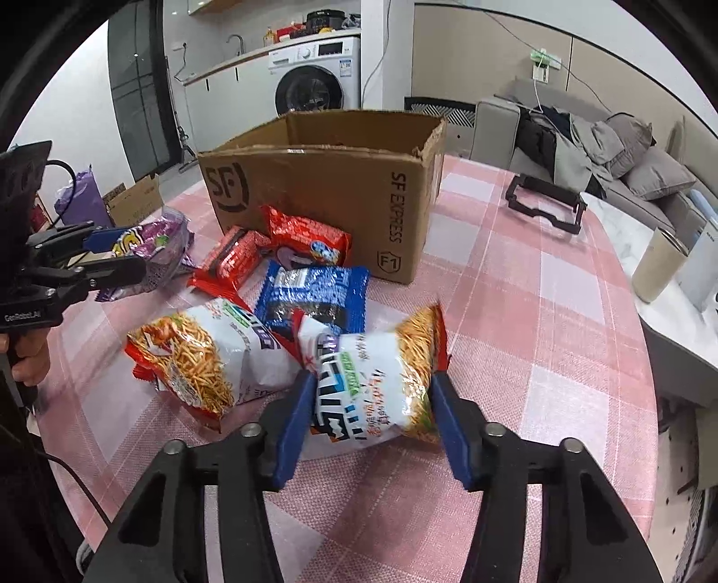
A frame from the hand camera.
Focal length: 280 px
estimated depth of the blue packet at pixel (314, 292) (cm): 17
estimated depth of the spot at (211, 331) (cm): 11
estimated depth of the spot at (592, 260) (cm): 24
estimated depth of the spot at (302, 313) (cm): 14
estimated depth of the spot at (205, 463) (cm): 6
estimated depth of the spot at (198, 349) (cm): 11
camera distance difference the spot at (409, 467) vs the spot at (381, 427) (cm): 2
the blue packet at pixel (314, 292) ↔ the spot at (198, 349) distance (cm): 8
